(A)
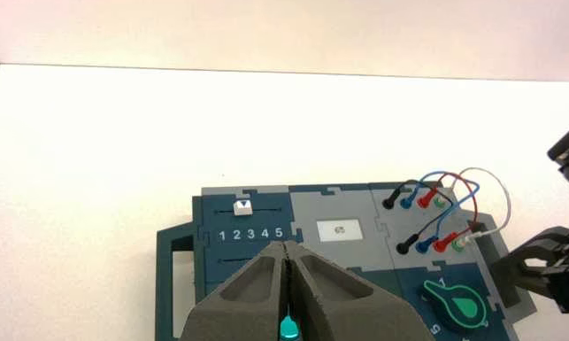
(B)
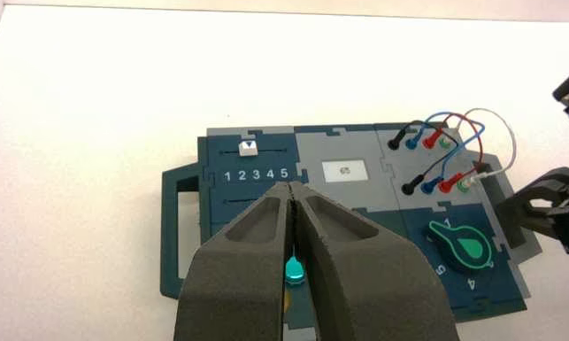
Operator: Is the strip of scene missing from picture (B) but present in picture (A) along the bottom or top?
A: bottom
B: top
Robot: B
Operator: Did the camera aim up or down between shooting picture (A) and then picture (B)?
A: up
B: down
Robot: B
